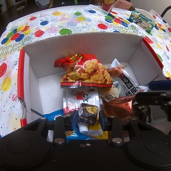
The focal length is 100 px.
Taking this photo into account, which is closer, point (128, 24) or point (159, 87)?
point (159, 87)

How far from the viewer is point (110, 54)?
0.239 meters

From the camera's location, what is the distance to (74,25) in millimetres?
350

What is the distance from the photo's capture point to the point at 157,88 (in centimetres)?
14.1

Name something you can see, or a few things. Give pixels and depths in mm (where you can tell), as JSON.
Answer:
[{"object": "blue packet", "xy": [54, 115]}, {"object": "white cardboard box", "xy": [90, 38], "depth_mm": 178}, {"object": "dark brown wrapped snack", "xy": [88, 113], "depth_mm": 150}]

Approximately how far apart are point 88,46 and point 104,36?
1.68 inches

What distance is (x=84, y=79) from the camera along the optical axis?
0.161 metres

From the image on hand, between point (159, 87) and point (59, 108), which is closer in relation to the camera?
point (159, 87)

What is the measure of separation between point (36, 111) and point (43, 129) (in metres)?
0.088

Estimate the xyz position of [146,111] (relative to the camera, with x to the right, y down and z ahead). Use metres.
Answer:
(0.142, 0.058, 0.189)

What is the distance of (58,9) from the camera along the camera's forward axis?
422 millimetres

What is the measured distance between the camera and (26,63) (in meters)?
0.140

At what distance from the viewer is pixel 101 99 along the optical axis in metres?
0.202

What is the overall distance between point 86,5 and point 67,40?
21.08 inches

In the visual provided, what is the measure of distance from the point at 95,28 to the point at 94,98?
1.013ft

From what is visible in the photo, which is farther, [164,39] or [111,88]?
[164,39]

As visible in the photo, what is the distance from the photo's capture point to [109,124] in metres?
0.096

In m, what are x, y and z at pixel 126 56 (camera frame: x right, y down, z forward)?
(0.119, -0.086, 0.263)
